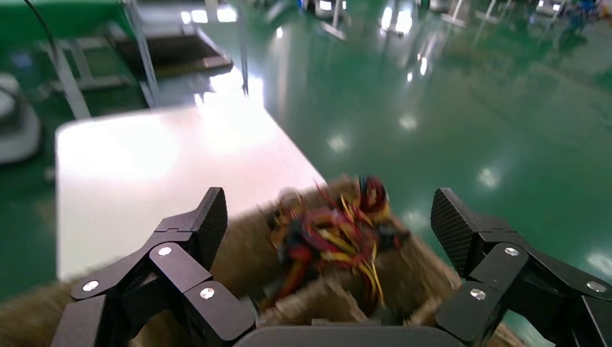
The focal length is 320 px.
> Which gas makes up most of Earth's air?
Nitrogen
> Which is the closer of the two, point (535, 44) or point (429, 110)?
point (429, 110)
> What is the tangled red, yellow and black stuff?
It is a bundle of wires.
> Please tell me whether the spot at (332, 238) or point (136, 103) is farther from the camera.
point (136, 103)
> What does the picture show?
A black gripper is above an open cardboard box holding a tangle of colored wires, beside a white tabletop on a shiny green floor.
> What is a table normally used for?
Holding things or working on
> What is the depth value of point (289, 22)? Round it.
about 3.4 m
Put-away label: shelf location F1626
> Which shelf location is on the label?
F1626
